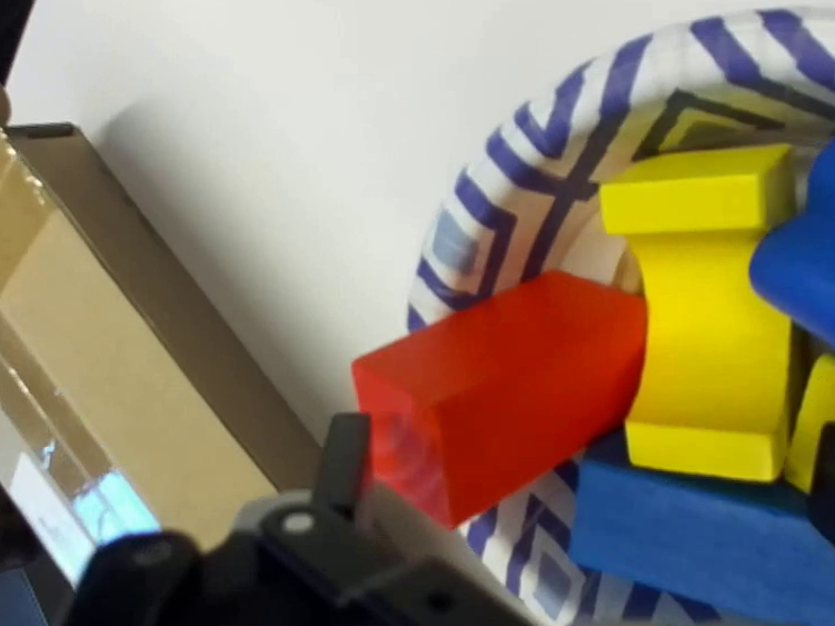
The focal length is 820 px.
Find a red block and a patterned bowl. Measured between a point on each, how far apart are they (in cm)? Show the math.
Red block: pixel (496, 389), depth ≈ 16.8 cm
Patterned bowl: pixel (772, 75), depth ≈ 14.2 cm
Offset across the image ≈ 7.2 cm
Depth offset = 16.8 - 14.2 = 2.6 cm
Straight-line distance = sqrt(offset across the image^2 + depth offset^2) = sqrt(7.2^2 + 2.6^2) = 7.7 cm
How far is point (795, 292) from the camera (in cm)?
14.1
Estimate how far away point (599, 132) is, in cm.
16.5
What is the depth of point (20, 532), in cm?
110.9
